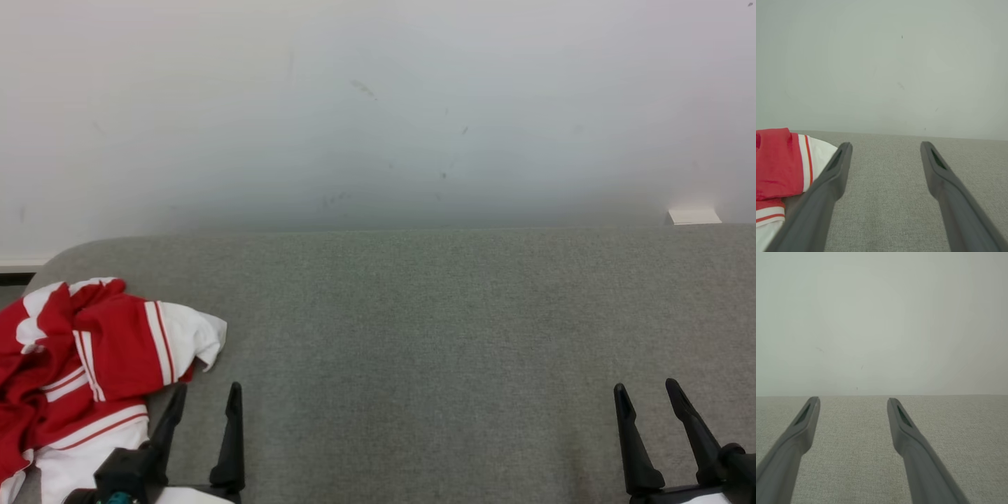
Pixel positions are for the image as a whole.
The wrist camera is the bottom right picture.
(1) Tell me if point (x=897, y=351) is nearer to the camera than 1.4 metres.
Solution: Yes
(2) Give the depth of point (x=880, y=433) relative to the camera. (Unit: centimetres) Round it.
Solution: 29
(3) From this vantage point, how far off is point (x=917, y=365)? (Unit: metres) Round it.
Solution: 0.67
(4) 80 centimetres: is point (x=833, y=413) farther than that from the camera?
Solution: No
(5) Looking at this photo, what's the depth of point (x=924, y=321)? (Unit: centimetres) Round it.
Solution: 60
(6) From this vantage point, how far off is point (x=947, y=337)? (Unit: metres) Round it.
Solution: 0.63
